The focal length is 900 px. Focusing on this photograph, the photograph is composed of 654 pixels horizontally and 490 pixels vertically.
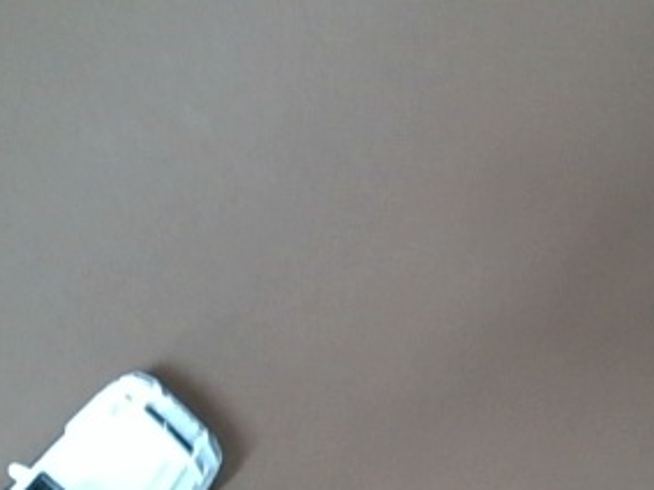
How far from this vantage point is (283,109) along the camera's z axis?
32.0 centimetres

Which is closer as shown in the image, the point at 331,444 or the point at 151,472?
the point at 151,472

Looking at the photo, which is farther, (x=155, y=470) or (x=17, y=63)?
(x=17, y=63)

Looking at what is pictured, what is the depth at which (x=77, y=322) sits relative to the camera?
344mm

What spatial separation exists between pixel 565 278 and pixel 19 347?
20.5 cm

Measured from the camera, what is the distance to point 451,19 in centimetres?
30.6

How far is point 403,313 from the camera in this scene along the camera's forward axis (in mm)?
325

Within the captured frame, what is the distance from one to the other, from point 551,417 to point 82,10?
0.221 metres

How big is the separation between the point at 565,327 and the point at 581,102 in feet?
0.260

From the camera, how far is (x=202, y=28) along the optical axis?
320 millimetres

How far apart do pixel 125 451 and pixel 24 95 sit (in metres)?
0.131

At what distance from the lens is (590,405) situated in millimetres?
319

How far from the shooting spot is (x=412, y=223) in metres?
0.319

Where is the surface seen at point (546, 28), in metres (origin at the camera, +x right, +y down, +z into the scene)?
(0.074, -0.072, 0.301)

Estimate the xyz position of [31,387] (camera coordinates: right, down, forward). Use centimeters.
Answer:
(-11.2, 5.5, 35.0)

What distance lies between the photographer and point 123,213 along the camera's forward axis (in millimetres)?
335

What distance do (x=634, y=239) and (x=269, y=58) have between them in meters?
0.142

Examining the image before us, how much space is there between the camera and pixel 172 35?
0.322m

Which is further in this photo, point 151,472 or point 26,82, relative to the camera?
point 26,82

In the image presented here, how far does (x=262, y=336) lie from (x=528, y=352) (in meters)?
0.098

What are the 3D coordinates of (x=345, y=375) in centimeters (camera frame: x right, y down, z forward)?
(0.7, 4.9, 33.2)
